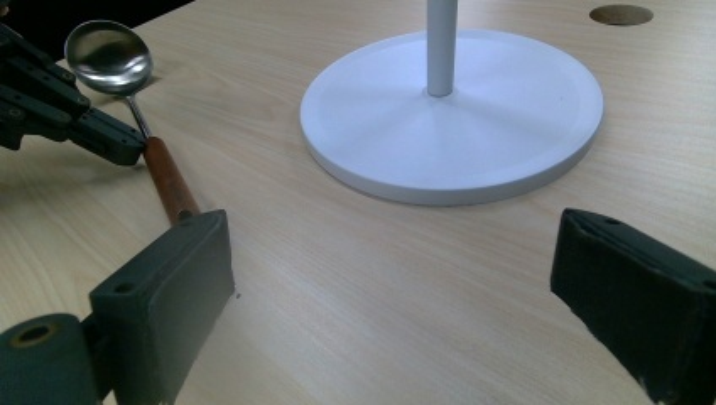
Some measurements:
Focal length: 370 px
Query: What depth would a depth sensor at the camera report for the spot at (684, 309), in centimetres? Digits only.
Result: 6.1
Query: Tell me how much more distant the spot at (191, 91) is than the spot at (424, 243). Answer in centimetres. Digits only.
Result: 15.9
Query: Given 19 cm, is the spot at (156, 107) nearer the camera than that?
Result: no
